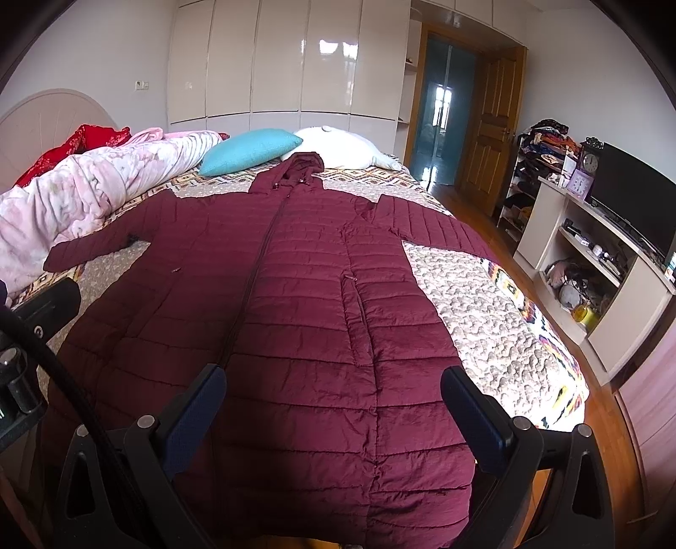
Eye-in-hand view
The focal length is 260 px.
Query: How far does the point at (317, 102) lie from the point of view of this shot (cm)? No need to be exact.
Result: about 182 cm
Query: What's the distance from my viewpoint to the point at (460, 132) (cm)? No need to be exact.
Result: about 254 cm
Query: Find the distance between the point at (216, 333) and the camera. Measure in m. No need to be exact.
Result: about 0.30 m
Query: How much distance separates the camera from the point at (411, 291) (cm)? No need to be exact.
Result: about 38 cm
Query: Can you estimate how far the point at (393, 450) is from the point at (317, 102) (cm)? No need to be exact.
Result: about 243 cm
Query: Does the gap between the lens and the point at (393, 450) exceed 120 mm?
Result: yes
